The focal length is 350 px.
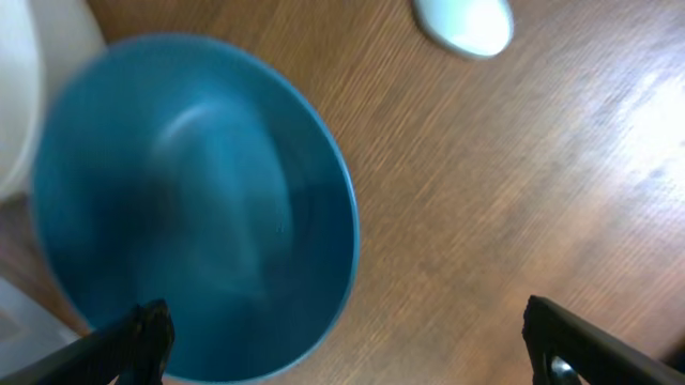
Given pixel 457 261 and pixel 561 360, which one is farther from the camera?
pixel 457 261

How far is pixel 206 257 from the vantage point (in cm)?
22.8

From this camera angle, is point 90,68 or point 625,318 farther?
point 625,318

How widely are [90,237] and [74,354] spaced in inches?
6.12

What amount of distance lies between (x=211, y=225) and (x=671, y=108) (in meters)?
0.261

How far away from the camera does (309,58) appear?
0.650ft

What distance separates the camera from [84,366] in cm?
6.7

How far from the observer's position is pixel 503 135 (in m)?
0.187

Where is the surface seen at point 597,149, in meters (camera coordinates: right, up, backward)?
(0.135, 0.022, -0.179)

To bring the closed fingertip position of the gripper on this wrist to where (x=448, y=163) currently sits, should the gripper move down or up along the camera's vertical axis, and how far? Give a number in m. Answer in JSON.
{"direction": "up", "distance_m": 0.051}

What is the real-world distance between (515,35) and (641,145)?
85 mm

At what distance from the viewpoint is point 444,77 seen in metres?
0.187

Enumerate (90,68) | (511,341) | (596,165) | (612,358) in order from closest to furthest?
1. (612,358)
2. (90,68)
3. (596,165)
4. (511,341)

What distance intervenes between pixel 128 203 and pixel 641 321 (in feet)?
0.998

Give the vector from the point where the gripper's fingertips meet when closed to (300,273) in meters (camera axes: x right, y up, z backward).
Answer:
(-0.024, -0.015, -0.117)

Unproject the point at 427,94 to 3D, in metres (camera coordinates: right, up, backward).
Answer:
(0.048, 0.053, -0.190)

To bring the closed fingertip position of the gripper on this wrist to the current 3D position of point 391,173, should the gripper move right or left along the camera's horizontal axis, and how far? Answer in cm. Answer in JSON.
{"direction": "right", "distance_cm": 3.0}

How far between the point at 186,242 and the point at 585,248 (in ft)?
0.785

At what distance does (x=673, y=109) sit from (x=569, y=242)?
0.081m

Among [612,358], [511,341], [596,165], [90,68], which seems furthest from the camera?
[511,341]

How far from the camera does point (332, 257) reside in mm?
194

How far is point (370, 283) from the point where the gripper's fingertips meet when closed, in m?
0.127

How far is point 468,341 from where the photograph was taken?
8.38 inches

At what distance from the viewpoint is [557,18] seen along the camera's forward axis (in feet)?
0.563

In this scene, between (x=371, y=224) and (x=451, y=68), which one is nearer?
(x=451, y=68)

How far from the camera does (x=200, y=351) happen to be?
0.192m

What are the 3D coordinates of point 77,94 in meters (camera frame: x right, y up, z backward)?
(-0.125, 0.046, -0.164)
